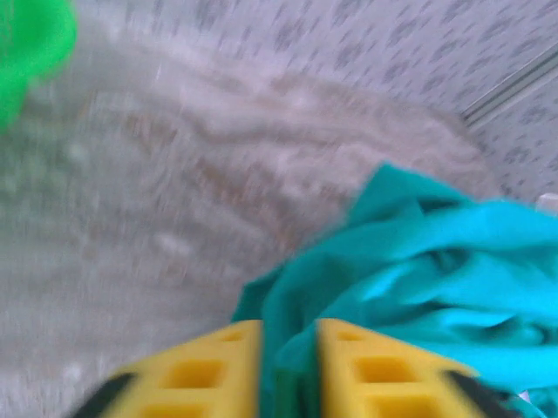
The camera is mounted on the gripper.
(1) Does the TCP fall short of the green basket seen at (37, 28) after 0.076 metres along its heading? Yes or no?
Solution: yes
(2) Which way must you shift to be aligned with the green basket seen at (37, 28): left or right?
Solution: Left for the green basket seen at (37, 28).
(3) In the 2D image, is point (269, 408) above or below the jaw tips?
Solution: In the 2D image, point (269, 408) is below the jaw tips.
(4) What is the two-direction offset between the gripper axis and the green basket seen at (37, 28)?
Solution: You'd move 0.168 metres left and 0.084 metres up.
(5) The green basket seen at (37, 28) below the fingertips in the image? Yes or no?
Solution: No.
